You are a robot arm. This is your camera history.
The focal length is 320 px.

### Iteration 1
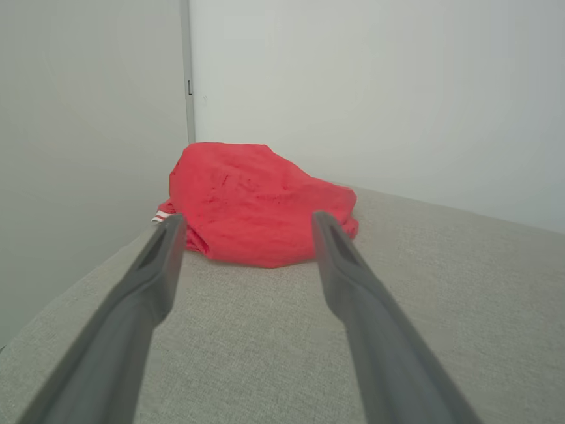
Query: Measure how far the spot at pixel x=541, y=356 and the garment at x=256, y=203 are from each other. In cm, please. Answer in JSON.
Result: {"estimate_cm": 28.7}
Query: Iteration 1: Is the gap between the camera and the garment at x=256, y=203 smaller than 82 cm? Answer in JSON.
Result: {"estimate": true}

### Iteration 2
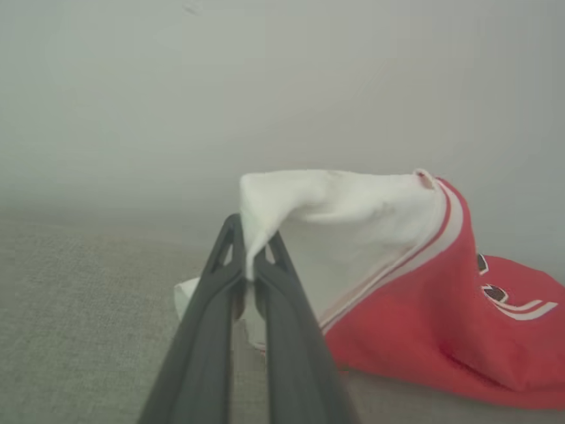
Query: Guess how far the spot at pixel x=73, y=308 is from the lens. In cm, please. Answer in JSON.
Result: {"estimate_cm": 20.6}
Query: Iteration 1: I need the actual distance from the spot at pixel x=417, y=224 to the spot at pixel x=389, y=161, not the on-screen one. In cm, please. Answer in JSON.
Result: {"estimate_cm": 31.4}
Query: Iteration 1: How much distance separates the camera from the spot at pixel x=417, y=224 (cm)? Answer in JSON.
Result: {"estimate_cm": 42.8}
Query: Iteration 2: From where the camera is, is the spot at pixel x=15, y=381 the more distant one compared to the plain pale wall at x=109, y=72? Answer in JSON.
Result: {"estimate": false}
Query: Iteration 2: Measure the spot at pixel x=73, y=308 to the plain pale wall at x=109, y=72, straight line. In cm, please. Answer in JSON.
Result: {"estimate_cm": 25.0}
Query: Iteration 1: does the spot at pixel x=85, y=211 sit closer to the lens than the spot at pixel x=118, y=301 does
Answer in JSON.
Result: {"estimate": false}
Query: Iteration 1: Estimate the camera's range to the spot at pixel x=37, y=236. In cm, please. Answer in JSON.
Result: {"estimate_cm": 56.3}
